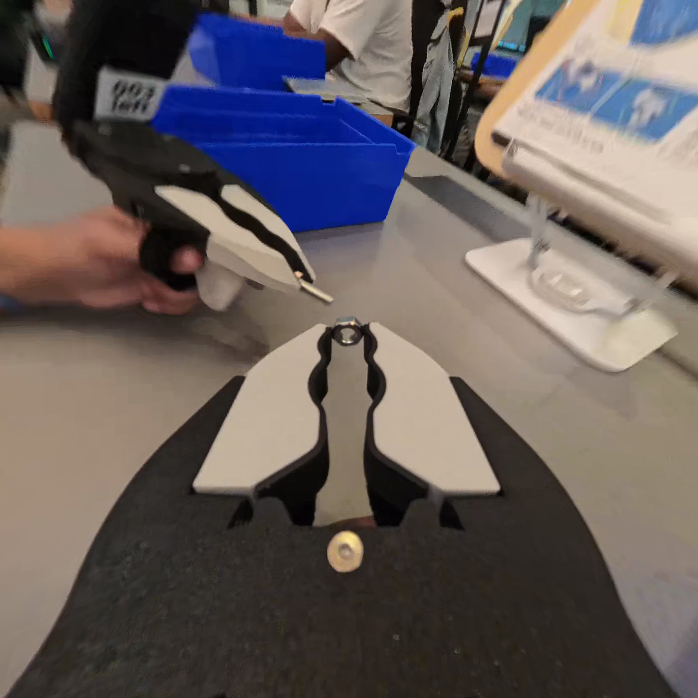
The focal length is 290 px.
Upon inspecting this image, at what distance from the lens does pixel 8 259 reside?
0.194 meters

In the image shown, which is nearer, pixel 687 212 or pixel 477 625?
pixel 477 625

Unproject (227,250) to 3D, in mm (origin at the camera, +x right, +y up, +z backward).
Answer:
(-68, 55, -164)

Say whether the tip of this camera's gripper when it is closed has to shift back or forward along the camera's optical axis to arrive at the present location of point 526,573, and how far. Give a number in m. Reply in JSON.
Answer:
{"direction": "back", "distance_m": 0.097}

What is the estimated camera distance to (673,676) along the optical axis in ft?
0.500

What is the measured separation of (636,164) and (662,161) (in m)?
0.015

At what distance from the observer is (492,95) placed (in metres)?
2.011

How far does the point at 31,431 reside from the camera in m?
0.187

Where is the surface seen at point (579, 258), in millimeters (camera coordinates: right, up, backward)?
(359, 141, -457)

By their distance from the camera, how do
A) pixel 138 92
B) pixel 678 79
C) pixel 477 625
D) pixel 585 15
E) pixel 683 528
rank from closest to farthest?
pixel 477 625, pixel 138 92, pixel 683 528, pixel 678 79, pixel 585 15

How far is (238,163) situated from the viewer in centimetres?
28.3

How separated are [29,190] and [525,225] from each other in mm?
716

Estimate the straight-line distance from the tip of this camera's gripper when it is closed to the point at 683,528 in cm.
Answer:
27.6

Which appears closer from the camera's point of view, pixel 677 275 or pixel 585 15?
pixel 677 275

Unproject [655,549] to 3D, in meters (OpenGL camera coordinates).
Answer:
(0.201, -0.132, -0.192)

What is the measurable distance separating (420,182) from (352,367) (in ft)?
1.580

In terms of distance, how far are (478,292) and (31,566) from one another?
1.390 feet

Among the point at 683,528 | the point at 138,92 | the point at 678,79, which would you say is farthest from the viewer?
the point at 678,79

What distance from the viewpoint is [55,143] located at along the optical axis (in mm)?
442

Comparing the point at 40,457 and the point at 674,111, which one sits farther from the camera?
the point at 674,111

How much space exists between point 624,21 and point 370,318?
0.330 m

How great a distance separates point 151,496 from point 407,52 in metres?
1.515

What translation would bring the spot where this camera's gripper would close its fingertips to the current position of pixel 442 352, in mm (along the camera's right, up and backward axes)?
(92, -13, -142)

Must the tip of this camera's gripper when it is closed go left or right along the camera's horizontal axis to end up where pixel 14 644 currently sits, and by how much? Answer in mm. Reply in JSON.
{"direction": "left", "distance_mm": 149}

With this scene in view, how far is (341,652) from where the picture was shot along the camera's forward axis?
0.129 ft

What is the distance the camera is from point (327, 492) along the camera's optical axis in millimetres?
189

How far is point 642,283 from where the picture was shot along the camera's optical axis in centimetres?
43.2
